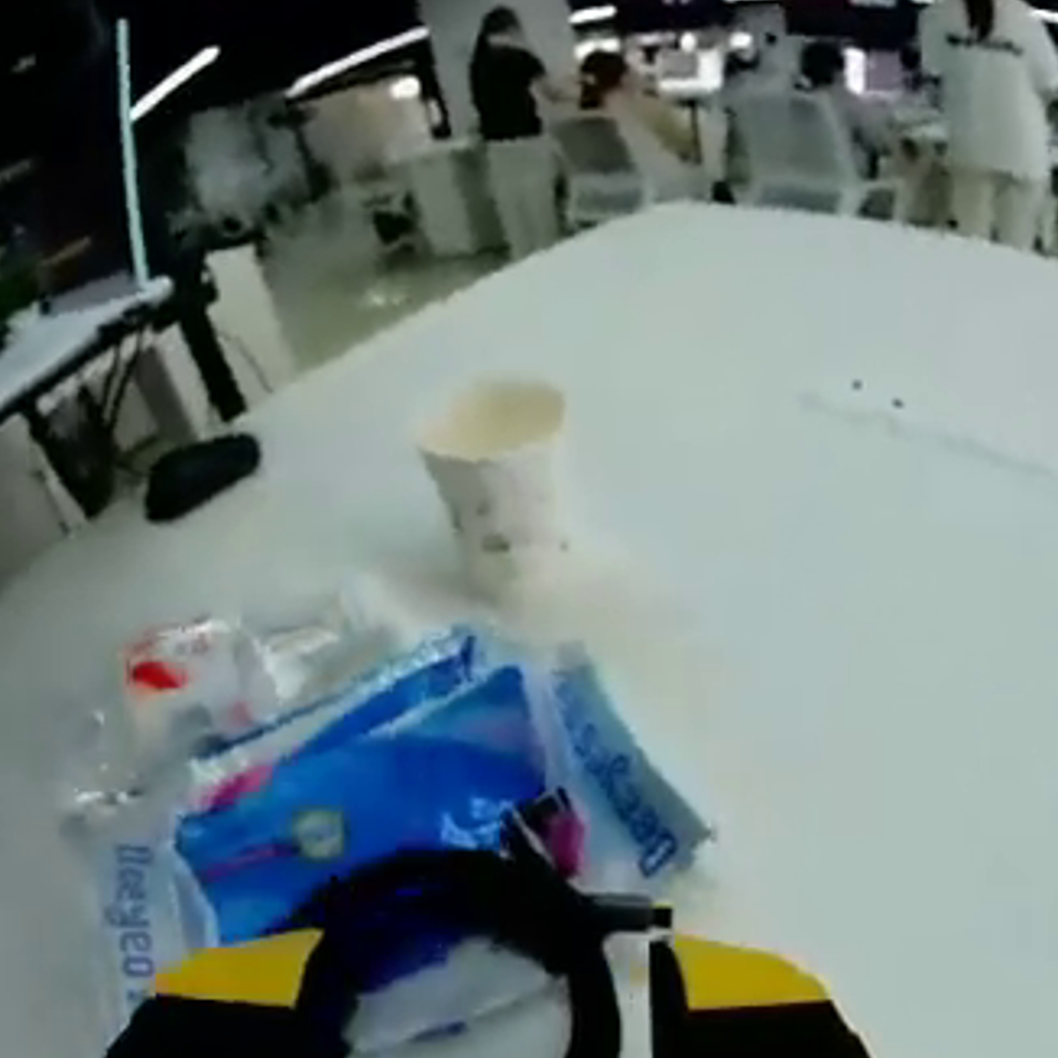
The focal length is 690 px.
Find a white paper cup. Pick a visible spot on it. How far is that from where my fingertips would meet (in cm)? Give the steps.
Where the fingertips would meet: at (531, 896), depth ≈ 12.8 cm
White paper cup: at (494, 478), depth ≈ 26.1 cm
Ahead = object depth - fingertip depth = 26.1 - 12.8 = 13.3 cm
Right of the fingertips ≈ -0.4 cm
Down from the fingertips ≈ -10.8 cm
Total distance = sqrt(ahead^2 + right^2 + down^2) = sqrt(13.3^2 + (-0.4)^2 + (-10.8)^2) = 17.1 cm
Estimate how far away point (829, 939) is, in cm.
17.0
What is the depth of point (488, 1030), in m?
0.176
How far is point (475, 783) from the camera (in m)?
0.216
